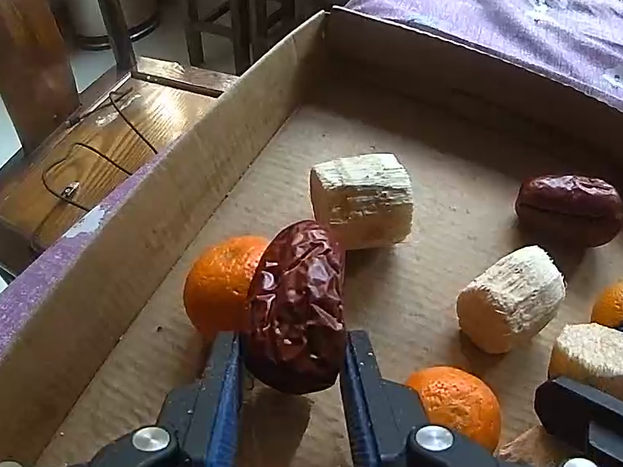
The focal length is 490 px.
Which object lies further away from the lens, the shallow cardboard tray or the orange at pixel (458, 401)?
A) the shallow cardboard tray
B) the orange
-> A) the shallow cardboard tray
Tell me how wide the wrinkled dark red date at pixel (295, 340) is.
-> 0.9 inches
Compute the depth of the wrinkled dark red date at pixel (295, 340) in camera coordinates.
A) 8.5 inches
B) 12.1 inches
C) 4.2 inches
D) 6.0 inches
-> C) 4.2 inches
